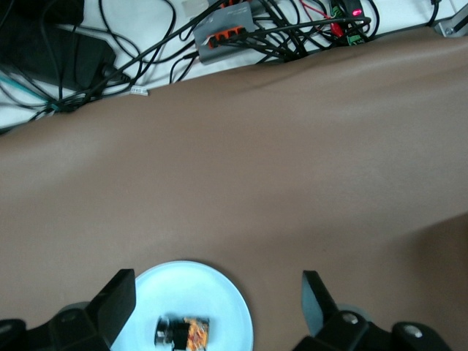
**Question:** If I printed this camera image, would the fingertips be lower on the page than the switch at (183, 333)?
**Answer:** No.

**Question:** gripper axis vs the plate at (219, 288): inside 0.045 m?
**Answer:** no

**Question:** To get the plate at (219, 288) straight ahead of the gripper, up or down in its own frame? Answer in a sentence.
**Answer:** For pointing at the plate at (219, 288), the required vertical shift in gripper coordinates is down.

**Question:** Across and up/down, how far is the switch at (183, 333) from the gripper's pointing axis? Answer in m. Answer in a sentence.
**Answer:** The alignment correction needed for the switch at (183, 333) in the gripper frame is 0.057 m left and 0.151 m down.

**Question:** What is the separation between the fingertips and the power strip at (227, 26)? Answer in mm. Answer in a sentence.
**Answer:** The power strip at (227, 26) lies roughly 405 mm from the fingertips.

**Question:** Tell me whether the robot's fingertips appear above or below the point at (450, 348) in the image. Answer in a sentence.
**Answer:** The robot's fingertips appear above the point at (450, 348) in the image.

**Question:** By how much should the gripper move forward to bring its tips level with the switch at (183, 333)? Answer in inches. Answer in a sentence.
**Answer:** Depth-wise, along the approach, the switch at (183, 333) lies in front of the fingers by 7.1 in.

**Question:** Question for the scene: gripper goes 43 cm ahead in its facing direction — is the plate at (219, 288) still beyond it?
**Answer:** no

